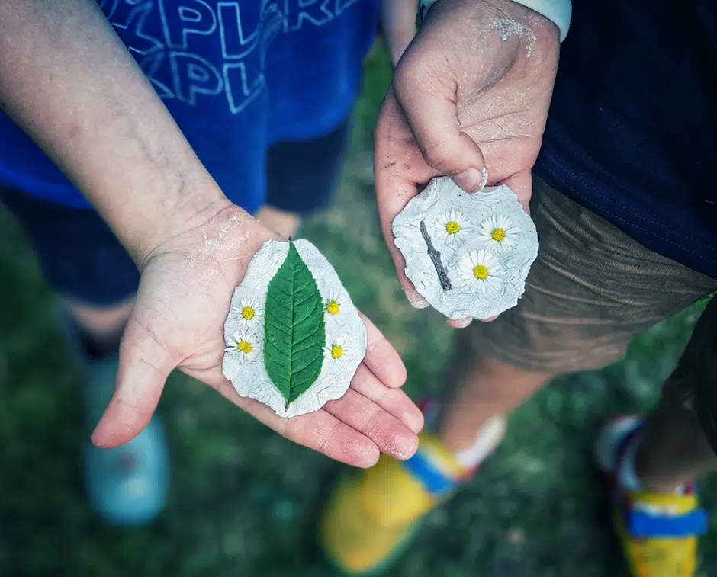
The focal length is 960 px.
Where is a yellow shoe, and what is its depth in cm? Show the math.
Location: (387, 507)
Edges: (329, 557), (449, 452)
Size in pixels = √((449 - 329)² + (557 - 452)²) = 159 px
True size ≈ 14.6 cm
Depth = focal length × true size / size in pixels = 960 × 14.6 / 159 = 88.2 cm
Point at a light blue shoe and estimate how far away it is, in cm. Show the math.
Location: (127, 464)
Edges: (98, 360), (140, 524)
Size in pixels = √((140 - 98)² + (524 - 360)²) = 169 px
True size ≈ 15.9 cm
Depth = focal length × true size / size in pixels = 960 × 15.9 / 169 = 90.3 cm
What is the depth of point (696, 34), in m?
0.571
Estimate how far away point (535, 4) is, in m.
0.646
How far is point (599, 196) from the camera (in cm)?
61.8
